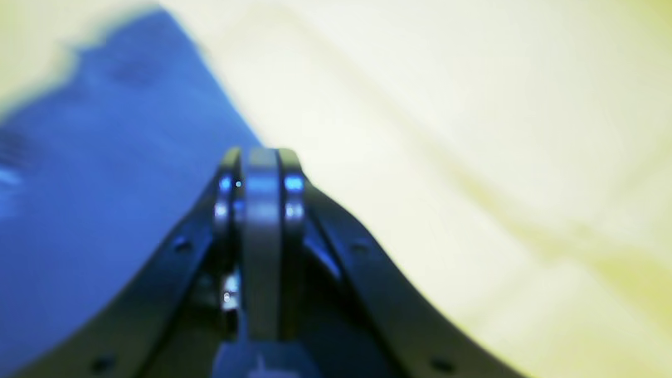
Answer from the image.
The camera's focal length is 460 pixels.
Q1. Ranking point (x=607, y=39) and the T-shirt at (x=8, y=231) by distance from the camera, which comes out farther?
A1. Point (x=607, y=39)

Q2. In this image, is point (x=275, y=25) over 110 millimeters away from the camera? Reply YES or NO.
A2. YES

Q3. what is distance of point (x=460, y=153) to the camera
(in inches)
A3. Around 10.5 inches

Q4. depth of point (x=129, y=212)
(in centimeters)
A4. Around 22.8 centimeters

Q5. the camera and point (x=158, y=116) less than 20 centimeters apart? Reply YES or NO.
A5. NO

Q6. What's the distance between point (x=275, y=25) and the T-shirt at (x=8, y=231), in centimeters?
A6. Around 19.4 centimeters

